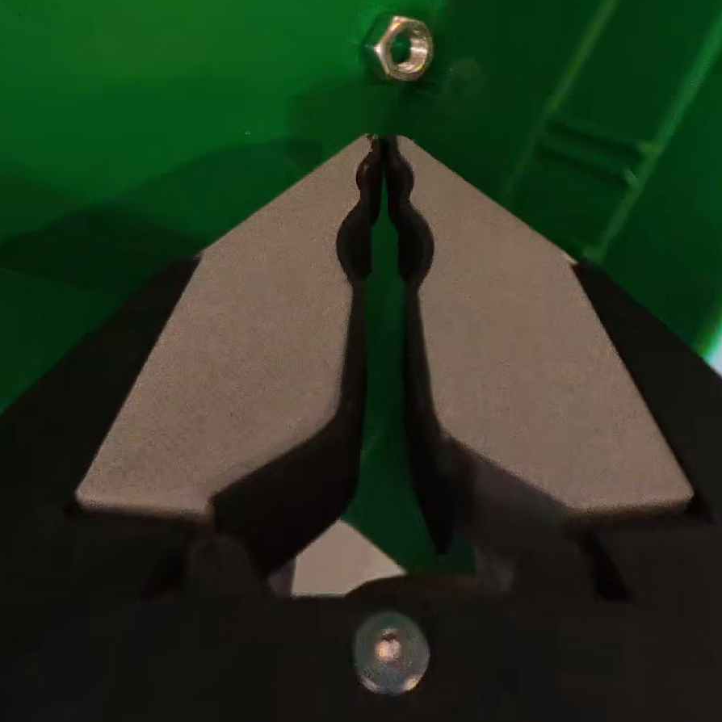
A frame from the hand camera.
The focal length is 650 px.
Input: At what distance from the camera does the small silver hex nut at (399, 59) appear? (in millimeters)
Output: 159 mm
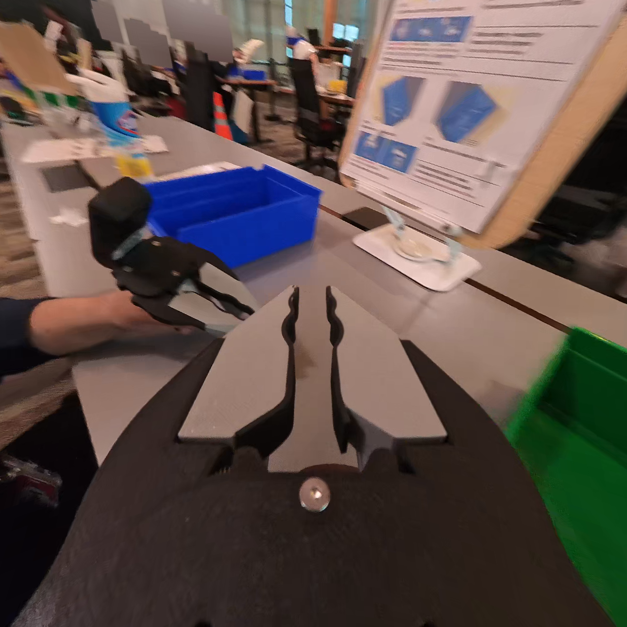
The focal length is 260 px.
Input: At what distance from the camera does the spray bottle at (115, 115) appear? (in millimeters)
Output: 653 mm
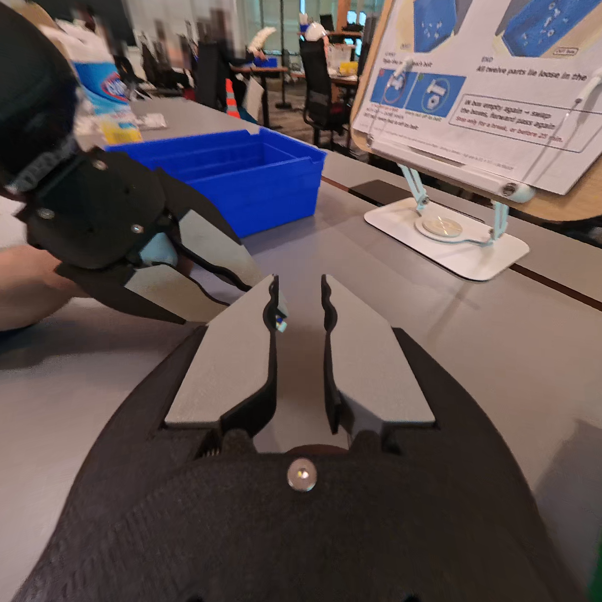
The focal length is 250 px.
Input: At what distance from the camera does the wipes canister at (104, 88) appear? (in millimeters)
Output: 575 mm
